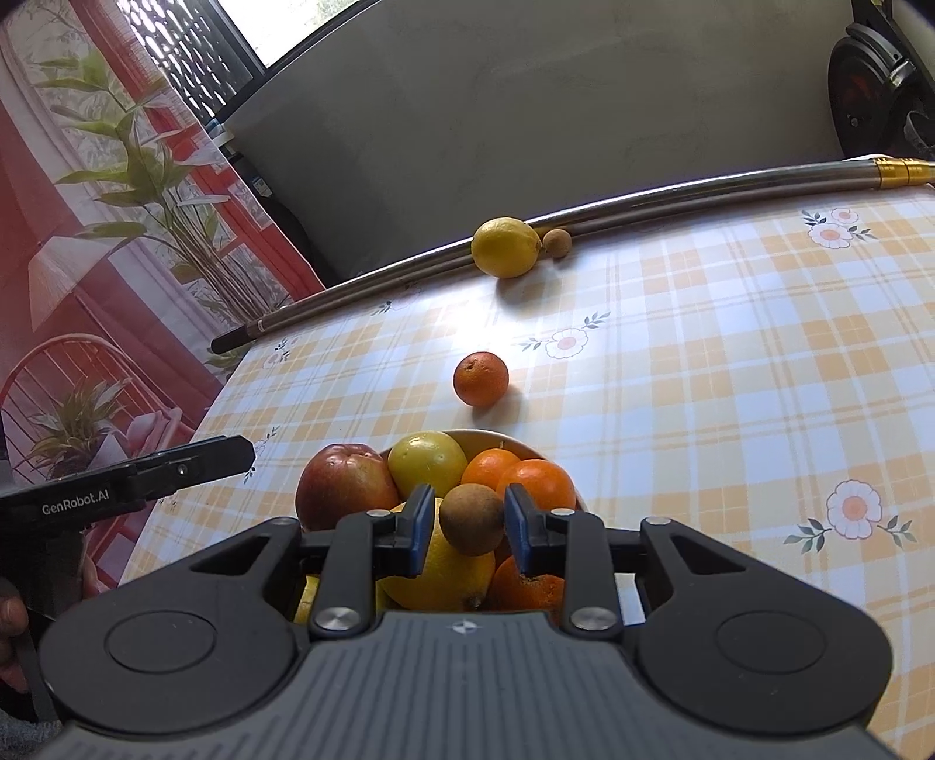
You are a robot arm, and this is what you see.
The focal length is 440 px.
Suppose we store range-from-camera for the lemon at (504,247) and the tangerine at (550,486). Which gets the maximum of the two ranges, the lemon or the tangerine at (550,486)?

The lemon.

With y pointing up, when moving the mouse from the tangerine at (550,486) to the lemon, is the vertical offset positive or negative?

Positive.

